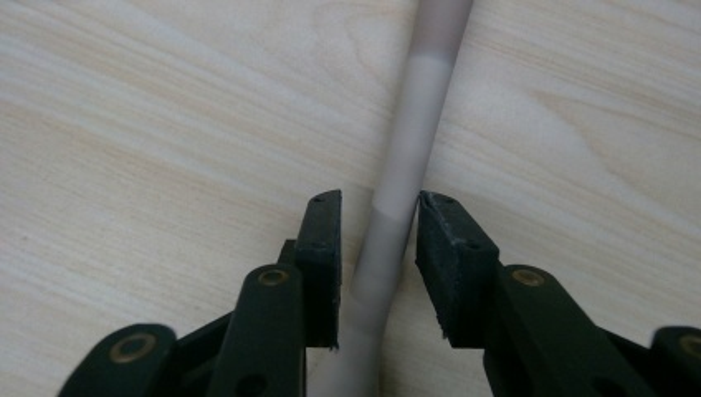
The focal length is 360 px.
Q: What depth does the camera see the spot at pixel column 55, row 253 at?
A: Its depth is about 117 mm.
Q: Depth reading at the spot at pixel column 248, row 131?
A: About 121 mm.
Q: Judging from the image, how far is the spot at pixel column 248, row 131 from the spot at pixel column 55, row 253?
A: Roughly 75 mm.
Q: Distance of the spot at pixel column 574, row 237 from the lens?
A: About 119 mm from the camera.
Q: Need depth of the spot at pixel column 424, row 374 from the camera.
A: It's 115 mm away.
